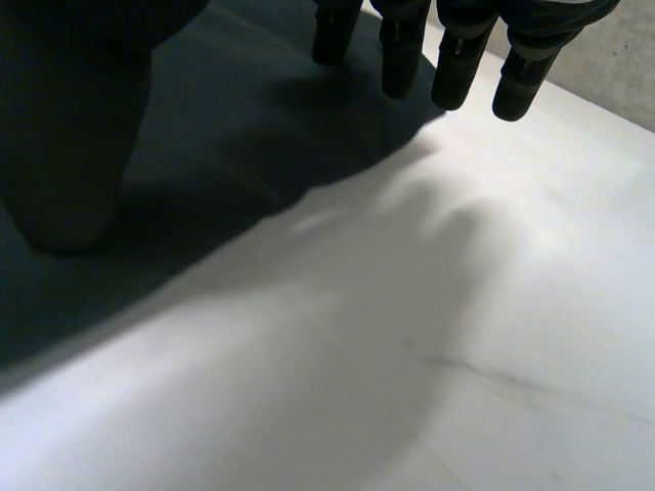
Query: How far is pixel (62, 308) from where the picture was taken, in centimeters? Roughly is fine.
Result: 11 cm
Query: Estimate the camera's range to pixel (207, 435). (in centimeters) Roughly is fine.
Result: 9 cm
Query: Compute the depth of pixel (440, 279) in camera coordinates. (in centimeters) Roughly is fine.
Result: 16 cm
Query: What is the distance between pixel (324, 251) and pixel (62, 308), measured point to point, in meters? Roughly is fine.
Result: 0.09 m
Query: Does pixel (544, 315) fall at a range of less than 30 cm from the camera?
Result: yes
